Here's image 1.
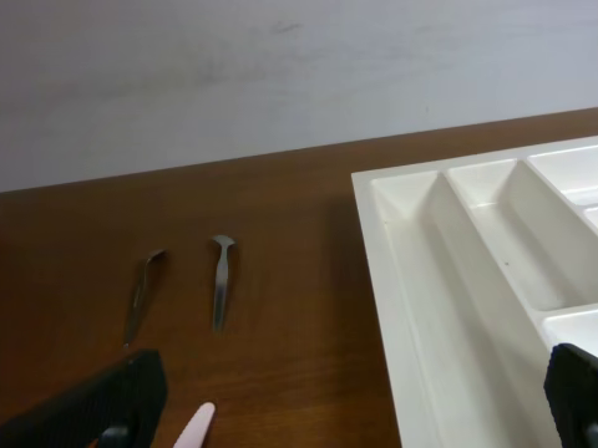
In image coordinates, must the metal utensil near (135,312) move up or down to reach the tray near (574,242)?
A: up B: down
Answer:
A: up
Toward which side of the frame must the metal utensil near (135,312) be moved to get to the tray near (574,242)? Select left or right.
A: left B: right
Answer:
B: right
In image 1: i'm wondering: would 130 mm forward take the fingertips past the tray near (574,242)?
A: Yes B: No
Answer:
B: No
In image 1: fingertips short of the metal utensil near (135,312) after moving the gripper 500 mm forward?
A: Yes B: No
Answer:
B: No
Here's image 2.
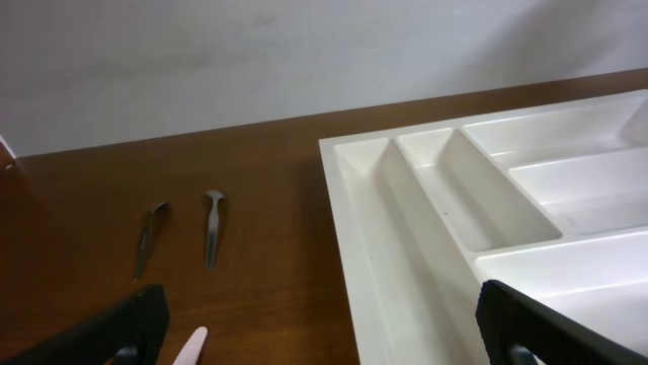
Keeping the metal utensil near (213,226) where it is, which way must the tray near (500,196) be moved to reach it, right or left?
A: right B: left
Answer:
B: left
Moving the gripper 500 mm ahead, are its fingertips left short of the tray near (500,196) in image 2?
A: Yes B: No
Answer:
B: No
